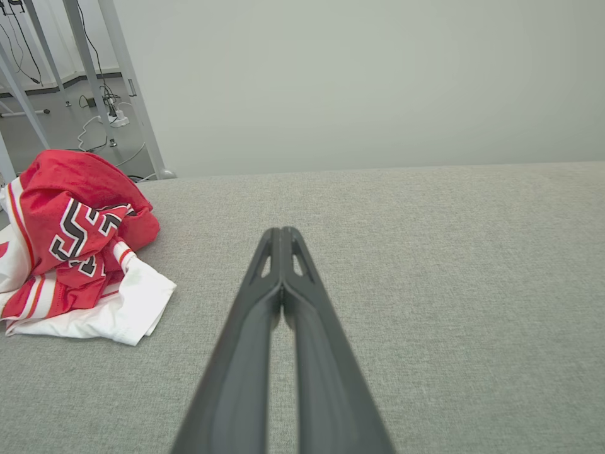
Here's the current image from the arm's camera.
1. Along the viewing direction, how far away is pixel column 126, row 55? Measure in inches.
about 21 in
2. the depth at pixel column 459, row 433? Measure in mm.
about 200 mm
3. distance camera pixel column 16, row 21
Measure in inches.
about 70 in
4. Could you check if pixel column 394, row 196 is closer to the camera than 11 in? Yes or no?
no
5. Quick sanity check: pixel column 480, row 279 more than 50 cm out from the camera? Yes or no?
no
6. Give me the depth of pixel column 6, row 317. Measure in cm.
about 23 cm
